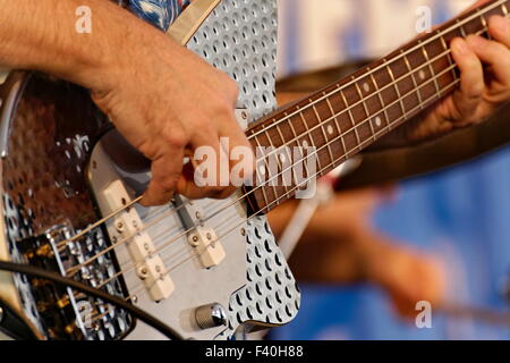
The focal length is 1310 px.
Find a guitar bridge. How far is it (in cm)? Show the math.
Position in the image: (70, 302)
Endpoints: (48, 230), (102, 339)
Span in pixels = √((102 − 48)² + (339 − 230)²) = 122 px
Physical span ≈ 8.5 cm
Depth = focal length × physical span ÷ span in pixels = 1310 × 8.5 ÷ 122 = 91.3 cm
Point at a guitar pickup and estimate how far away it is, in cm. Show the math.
Position in the image: (136, 241)
Endpoints: (107, 187), (166, 297)
Span in pixels = √((166 − 107)² + (297 − 187)²) = 125 px
Physical span ≈ 9.2 cm
Depth = focal length × physical span ÷ span in pixels = 1310 × 9.2 ÷ 125 = 96.4 cm
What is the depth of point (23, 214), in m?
0.902
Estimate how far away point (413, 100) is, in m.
1.191
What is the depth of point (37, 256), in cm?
90.1
